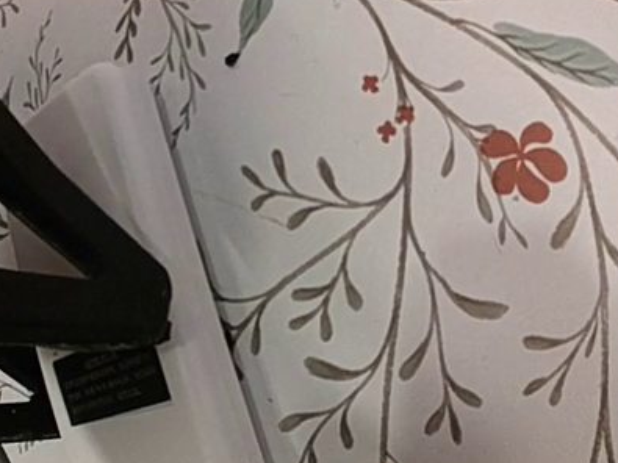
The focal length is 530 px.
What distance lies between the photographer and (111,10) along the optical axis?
0.455 feet

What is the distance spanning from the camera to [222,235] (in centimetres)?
11.9

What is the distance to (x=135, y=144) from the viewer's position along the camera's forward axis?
11.4cm

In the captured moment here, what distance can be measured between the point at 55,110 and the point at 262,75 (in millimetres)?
53

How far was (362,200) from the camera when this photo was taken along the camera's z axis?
0.345 ft

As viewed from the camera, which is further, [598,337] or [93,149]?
[93,149]

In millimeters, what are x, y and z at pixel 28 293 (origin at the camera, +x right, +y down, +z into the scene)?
(-46, 10, 80)

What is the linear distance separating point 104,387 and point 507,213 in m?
0.093

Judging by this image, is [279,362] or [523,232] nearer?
[523,232]

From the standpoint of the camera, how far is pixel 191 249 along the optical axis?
11.5 centimetres

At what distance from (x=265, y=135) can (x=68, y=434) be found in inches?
3.46

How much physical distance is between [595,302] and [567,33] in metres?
0.049

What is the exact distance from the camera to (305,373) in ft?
0.359

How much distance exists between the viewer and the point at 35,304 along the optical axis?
0.262 ft

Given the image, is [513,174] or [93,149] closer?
[513,174]

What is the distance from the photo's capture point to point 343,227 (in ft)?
0.351

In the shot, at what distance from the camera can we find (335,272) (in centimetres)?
10.7

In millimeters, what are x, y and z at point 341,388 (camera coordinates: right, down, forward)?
(7, 32, 106)

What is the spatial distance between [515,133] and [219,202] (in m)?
0.066

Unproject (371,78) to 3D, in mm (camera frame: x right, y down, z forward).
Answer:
(13, -31, 105)

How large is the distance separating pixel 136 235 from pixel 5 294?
1.47 inches
